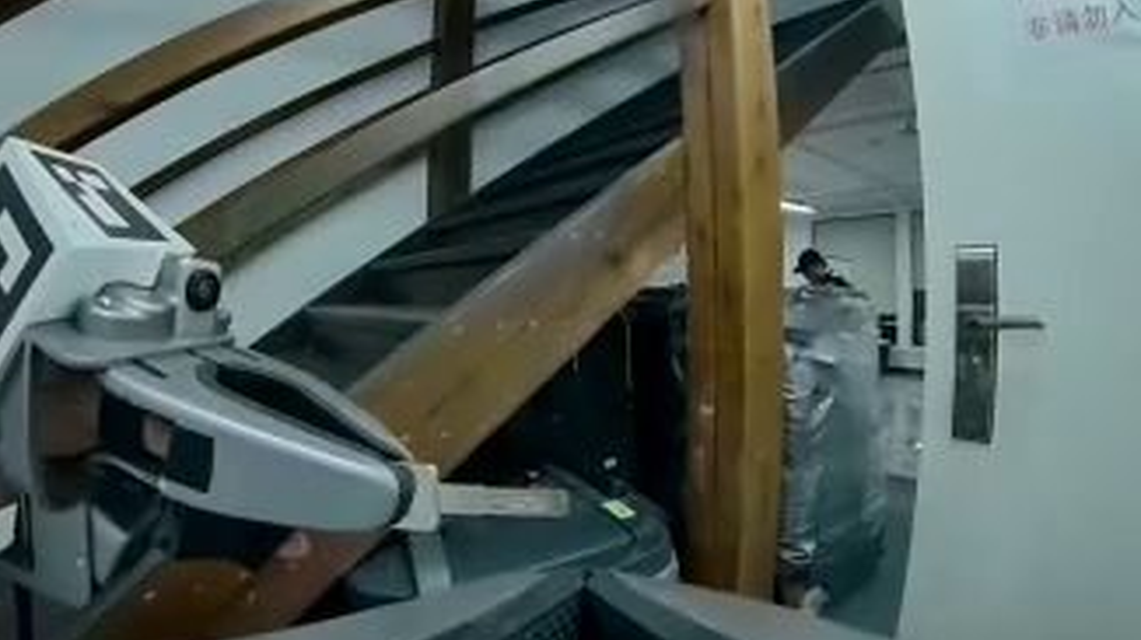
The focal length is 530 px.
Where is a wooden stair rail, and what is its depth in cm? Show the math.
Position in the image: (733, 201)
Endpoints: (687, 193), (778, 191)
Size in the image = sqrt((778 - 687)^2 + (193 - 191)^2) = 91 px
Physical size ≈ 19.6 cm
Depth = focal length * physical size / size in the image = 530 * 19.6 / 91 = 114.2 cm
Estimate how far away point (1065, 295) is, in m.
0.701
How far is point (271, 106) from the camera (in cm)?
161.6
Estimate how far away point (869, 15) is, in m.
1.990
